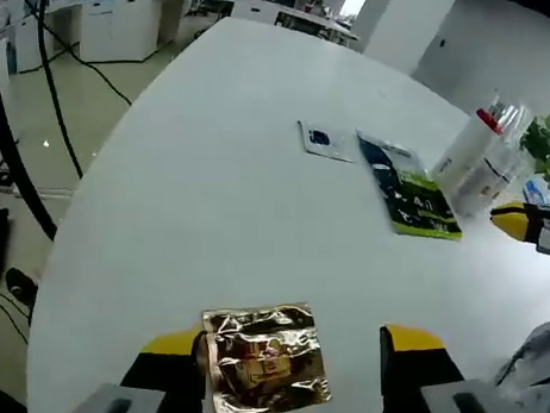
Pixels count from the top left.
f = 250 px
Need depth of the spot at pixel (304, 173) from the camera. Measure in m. It's 0.221 meters away.
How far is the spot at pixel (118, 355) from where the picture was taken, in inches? Close to 3.6 inches.
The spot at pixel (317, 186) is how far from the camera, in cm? Maybe 21.5 centimeters.
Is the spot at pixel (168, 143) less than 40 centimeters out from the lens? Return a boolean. True
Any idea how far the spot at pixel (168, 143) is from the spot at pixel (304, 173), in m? Approximately 0.122 meters.
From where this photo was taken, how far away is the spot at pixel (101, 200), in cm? It's roughly 14.4 centimeters from the lens.
